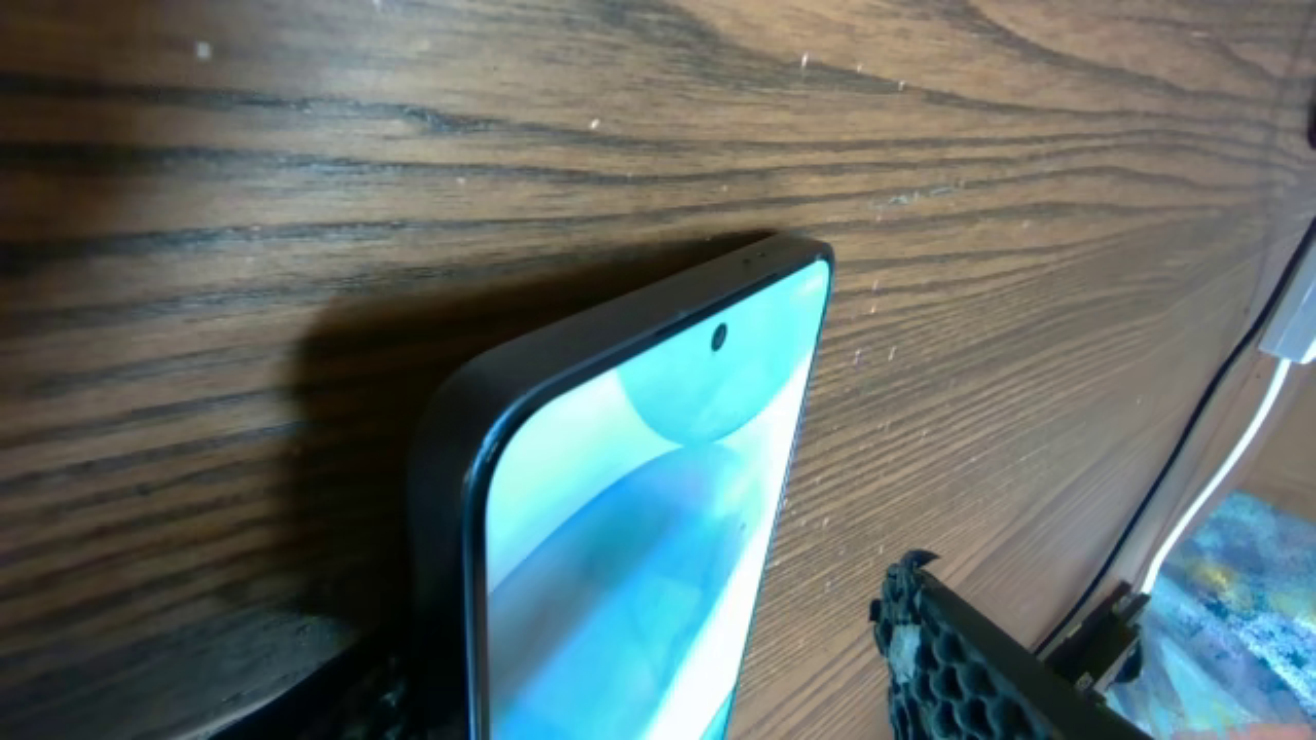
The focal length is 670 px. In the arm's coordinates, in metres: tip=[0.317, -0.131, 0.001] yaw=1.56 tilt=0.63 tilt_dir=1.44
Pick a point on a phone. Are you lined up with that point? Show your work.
Phone: pixel (605, 440)
Where the gripper would land if lowered vertically: (653, 607)
Gap right in the picture ≈ -0.009 m
Gap up in the picture ≈ 0.035 m
Picture right, in the arm's axes = (cos(yaw), sin(yaw)) = (cos(1.56), sin(1.56)) = (0.011, 1.000)
Picture up, in the arm's axes = (-sin(yaw), cos(yaw)) = (-1.000, 0.011)
Move = gap right × picture right + gap up × picture up = -0.009 × (0.011, 1.000) + 0.035 × (-1.000, 0.011) = (-0.035, -0.009) m
Target = tip + move = (0.317, -0.131) + (-0.035, -0.009) = (0.282, -0.140) m
Length of the move = √((-0.035)² + (-0.009)²) = 0.036 m
Lined up (within 0.02 m)? 0.036 ≥ 0.02, so no
